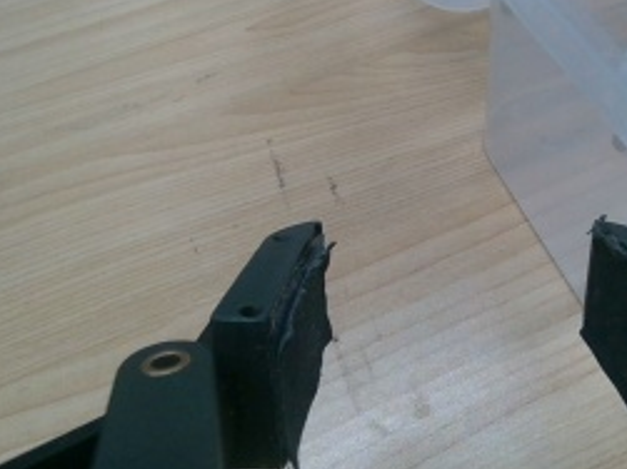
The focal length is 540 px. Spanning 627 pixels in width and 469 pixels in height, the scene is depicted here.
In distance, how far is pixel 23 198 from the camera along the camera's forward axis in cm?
27.0

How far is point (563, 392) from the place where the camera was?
17.7cm

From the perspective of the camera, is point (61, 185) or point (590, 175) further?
point (61, 185)

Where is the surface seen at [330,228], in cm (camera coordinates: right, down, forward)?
(0.8, -0.3, 22.9)

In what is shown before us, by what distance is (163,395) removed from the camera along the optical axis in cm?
6.7

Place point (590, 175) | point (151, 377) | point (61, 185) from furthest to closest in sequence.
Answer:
1. point (61, 185)
2. point (590, 175)
3. point (151, 377)

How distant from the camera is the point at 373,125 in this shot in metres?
0.252

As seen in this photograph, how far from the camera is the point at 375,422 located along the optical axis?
187 mm

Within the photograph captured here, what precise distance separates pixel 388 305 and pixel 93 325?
4.59 inches

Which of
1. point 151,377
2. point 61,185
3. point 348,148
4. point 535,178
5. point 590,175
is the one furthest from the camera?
point 61,185

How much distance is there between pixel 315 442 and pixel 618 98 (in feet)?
0.473

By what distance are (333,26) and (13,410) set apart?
0.225 meters

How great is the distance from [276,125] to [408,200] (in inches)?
3.03

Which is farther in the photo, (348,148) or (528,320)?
(348,148)

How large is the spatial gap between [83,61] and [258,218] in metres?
0.150

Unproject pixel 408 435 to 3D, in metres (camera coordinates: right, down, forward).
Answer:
(0.033, 0.069, 0.183)

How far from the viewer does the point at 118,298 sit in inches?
9.19

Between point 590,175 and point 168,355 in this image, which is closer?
point 168,355

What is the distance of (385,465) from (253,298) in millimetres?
125

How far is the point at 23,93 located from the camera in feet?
1.008

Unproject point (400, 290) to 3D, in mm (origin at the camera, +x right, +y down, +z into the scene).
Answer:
(34, 22, 209)

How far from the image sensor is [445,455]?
0.580ft

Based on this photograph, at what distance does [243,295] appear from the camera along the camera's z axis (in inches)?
3.22
